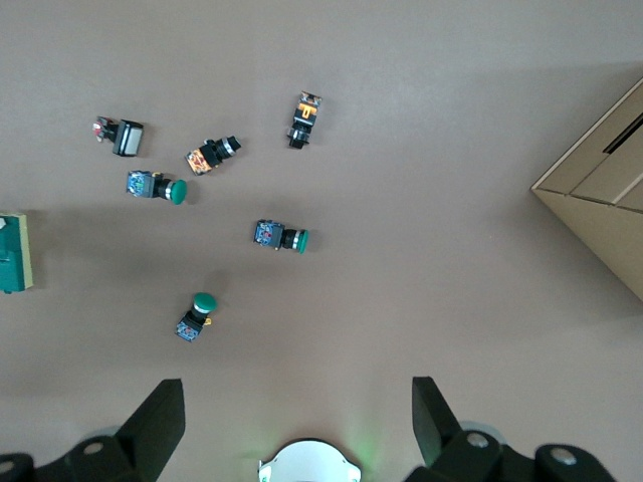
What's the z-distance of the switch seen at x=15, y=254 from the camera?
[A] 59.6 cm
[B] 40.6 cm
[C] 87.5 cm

A

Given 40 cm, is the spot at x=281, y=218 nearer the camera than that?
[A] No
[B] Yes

A

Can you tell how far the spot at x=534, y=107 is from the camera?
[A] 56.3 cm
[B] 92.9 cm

A

